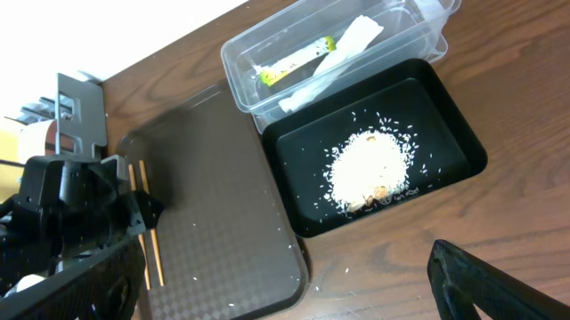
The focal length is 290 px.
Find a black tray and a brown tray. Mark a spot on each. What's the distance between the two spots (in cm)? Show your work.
Black tray: at (403, 93), depth ≈ 44.5 cm
Brown tray: at (236, 274), depth ≈ 45.7 cm
Offset in the image plane ≈ 38.4 cm
Depth offset = 45.7 - 44.5 = 1.2 cm
Total distance = √(offset in the image plane² + depth offset²) = √(38.4² + 1.2²) = 38.4 cm
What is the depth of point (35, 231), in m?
0.30
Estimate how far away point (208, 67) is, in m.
0.58
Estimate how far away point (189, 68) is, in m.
0.60
